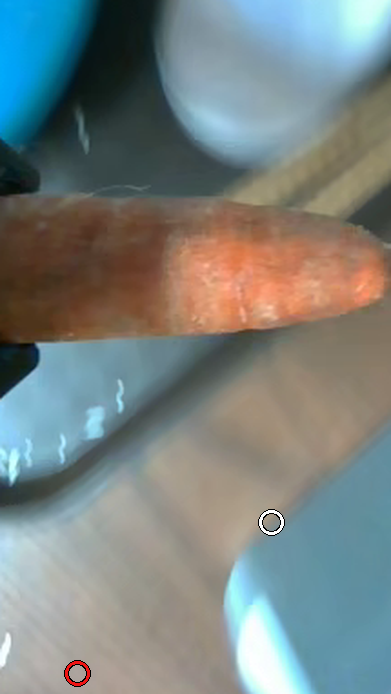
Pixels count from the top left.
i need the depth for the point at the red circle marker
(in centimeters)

25.9

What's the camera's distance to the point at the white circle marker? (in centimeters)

25.2

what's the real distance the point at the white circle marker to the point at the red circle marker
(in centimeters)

9.9

